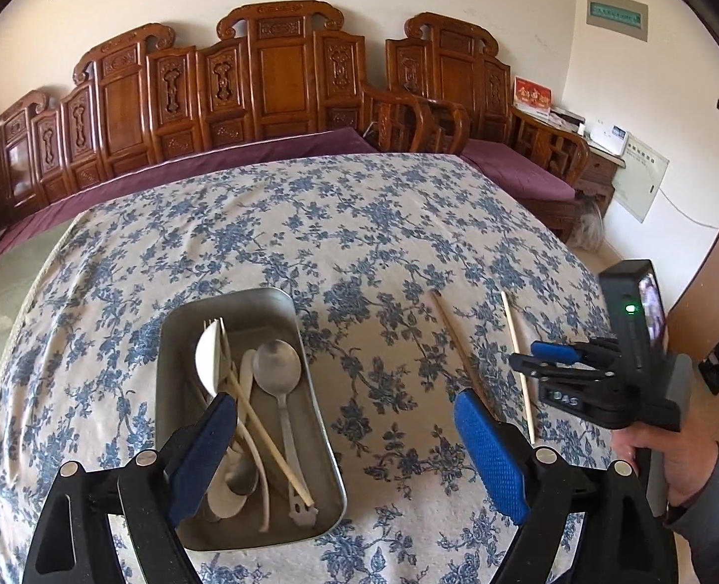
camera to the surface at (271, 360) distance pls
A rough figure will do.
249 mm
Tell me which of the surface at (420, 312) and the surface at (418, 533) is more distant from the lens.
The surface at (420, 312)
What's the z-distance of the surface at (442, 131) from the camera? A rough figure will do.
882 mm
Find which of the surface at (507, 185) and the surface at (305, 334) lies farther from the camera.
The surface at (507, 185)
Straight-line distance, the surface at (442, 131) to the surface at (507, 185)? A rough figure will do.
280 mm
